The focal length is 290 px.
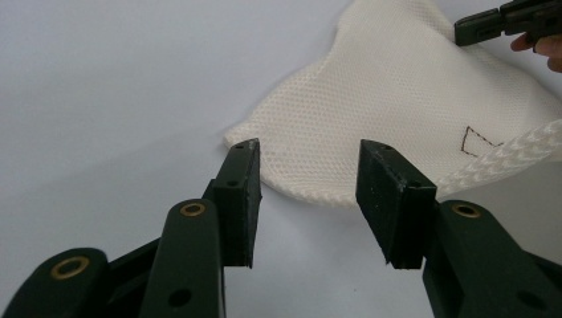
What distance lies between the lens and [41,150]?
0.14 m

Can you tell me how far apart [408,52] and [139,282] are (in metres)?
0.30

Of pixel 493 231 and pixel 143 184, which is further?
pixel 143 184

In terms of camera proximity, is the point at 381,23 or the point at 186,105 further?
the point at 381,23

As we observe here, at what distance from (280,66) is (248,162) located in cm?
14.2

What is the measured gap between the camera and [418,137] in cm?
23.3

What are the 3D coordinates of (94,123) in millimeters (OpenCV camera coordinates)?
(-100, -19, 154)

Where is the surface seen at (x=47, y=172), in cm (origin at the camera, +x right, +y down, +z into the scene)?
(-11.3, 0.7, 13.8)

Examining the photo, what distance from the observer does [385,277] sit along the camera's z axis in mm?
171

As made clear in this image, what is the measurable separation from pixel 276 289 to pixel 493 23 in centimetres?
33.2

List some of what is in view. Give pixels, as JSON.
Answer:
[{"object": "white braided cord", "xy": [504, 159]}]

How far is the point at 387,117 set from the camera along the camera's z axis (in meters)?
0.23

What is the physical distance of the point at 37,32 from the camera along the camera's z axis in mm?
165

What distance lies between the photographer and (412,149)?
0.23m

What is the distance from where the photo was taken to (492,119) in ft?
0.92

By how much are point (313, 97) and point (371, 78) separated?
67mm

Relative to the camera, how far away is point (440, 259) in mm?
70

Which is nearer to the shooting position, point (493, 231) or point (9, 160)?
point (493, 231)
